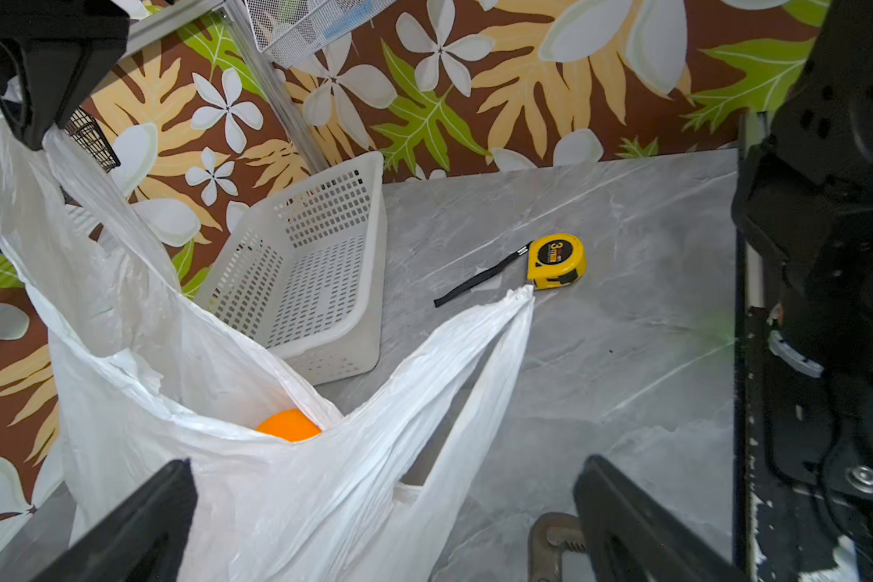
Q: For someone facing the lens head-on, which arm, right or left, could reach the plastic bag at [155, 404] without crossing their body? Format: JSON
A: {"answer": "right"}
Q: Suppose you trimmed away the right half of the picture. Would most of the plastic bag at [155, 404] remain? Format: JSON
A: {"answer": "yes"}
